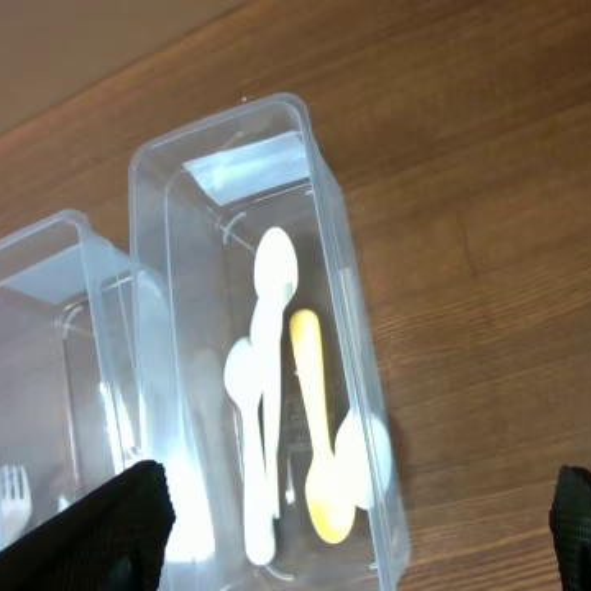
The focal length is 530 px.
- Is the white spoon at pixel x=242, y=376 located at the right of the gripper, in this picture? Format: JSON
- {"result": false}
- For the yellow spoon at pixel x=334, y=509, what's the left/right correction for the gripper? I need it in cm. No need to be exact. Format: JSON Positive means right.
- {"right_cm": -2}
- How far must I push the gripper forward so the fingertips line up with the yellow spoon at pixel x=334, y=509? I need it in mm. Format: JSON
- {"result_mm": 185}
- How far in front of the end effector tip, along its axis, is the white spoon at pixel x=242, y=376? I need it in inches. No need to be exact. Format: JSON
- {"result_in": 10}
